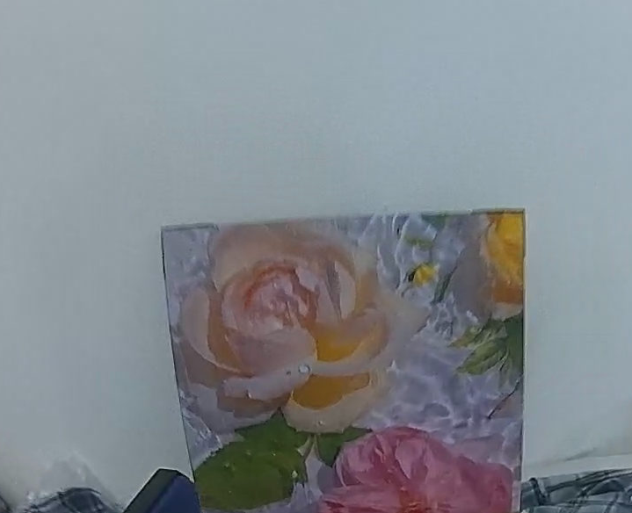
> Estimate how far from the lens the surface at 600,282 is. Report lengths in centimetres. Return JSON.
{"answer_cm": 48}
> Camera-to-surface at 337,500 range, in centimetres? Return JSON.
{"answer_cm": 43}
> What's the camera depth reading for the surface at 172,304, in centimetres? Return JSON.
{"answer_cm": 43}
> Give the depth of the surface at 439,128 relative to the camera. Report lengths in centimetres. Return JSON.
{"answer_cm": 44}
